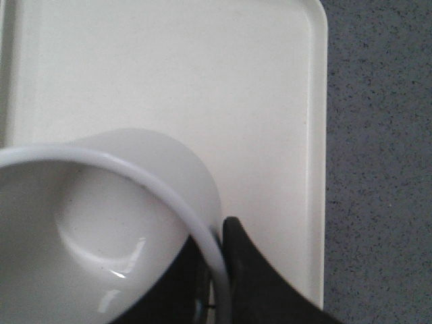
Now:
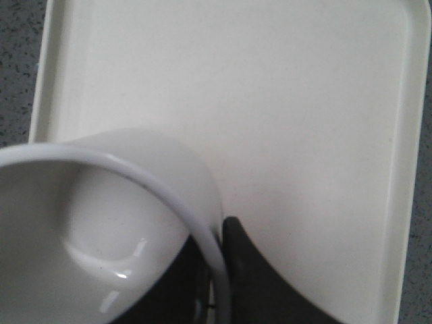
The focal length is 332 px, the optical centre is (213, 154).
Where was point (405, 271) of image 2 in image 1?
[329, 232]
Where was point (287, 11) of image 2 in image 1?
[208, 21]
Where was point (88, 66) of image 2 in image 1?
[37, 75]
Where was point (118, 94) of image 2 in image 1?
[66, 97]
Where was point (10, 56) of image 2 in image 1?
out of view
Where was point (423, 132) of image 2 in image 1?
[333, 115]
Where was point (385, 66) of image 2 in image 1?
[295, 62]
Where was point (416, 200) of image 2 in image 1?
[333, 172]
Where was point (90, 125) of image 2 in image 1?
[42, 125]
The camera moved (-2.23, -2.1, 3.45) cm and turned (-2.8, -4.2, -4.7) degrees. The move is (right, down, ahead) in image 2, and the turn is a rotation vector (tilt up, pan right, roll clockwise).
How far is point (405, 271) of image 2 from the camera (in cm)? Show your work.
In image 1: (329, 232)
Lens distortion: small
With the camera's turn undone = (329, 232) rotated by (2.8, 4.2, 4.7) degrees = (349, 227)
Parallax in x = 349 - 405 = -56 px
Pixels from centre = 349 - 213 = 136 px
Depth = (focal length * move right - pixels from centre * move ahead) / parallax = (332 * (-2.23) - 136 * 3.45) / (-56) = (-740.36 - 469.2) / (-56) = -1209.56 / (-56) = 21.6 cm
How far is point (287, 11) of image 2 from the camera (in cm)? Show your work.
In image 1: (208, 21)
Lens distortion: small
With the camera's turn undone = (208, 21) rotated by (2.8, 4.2, 4.7) degrees = (244, 2)
Parallax in x = 244 - 287 = -43 px
Pixels from centre = 244 - 213 = 31 px
Depth = (focal length * move right - pixels from centre * move ahead) / parallax = (332 * (-2.23) - 31 * 3.45) / (-43) = (-740.36 - 106.95) / (-43) = -847.31 / (-43) = 19.7 cm
